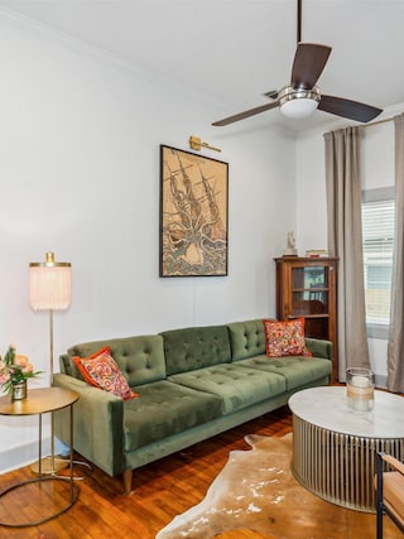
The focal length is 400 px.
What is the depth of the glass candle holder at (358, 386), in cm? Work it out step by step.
Endpoints: (360, 367), (360, 411)
Real span ≈ 29.7 cm
Apparent span = 411 - 367 = 44 px
Distance = focal length × real span / apparent span = 400 × 29.7 / 44 = 270.0 cm
